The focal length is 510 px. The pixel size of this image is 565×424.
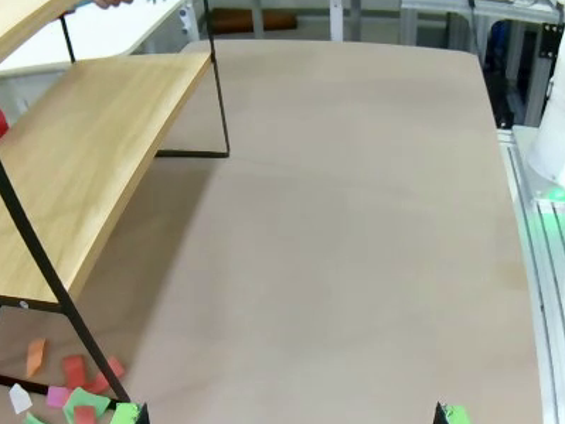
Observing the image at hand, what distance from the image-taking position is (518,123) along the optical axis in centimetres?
207.4

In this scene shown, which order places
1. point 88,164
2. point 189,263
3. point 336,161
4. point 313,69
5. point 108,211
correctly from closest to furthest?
point 108,211 → point 88,164 → point 189,263 → point 336,161 → point 313,69

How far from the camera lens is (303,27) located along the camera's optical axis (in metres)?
3.06

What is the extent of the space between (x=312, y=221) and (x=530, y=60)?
2153 mm

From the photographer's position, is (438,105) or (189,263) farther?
(438,105)

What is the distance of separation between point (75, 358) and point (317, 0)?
296.5 centimetres

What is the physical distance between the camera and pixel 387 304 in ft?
1.70

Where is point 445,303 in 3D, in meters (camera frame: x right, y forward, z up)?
(0.171, 0.514, -0.093)

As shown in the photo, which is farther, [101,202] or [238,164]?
[238,164]

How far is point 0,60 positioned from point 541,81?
6.775 ft

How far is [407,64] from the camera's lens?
933 millimetres

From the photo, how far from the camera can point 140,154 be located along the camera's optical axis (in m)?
0.47

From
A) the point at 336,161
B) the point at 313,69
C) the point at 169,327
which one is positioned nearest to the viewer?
the point at 169,327

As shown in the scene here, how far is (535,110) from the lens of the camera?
1971mm

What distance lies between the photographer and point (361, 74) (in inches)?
35.59

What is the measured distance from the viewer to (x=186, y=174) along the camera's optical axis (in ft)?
2.33

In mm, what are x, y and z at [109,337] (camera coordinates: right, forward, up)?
(-182, 507, -129)

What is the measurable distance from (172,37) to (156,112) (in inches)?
57.94

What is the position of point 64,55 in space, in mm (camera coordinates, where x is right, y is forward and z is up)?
(-514, 1114, 382)

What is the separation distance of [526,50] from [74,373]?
2.51 metres

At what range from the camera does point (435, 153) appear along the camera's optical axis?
71.1 centimetres

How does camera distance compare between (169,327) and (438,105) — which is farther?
(438,105)

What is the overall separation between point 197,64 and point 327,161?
224 millimetres
